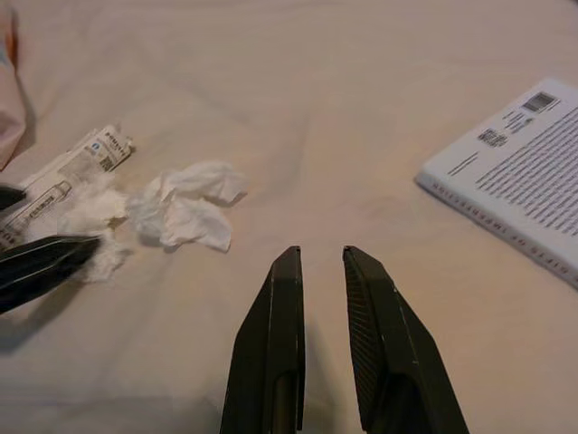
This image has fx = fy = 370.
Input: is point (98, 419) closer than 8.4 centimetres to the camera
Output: No
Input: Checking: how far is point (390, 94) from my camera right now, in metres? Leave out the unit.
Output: 0.322
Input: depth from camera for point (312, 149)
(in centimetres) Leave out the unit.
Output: 27.3
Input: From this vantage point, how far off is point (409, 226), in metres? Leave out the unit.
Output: 0.220
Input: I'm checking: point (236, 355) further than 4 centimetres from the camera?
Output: Yes
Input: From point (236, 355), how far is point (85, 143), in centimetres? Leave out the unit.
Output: 24.7
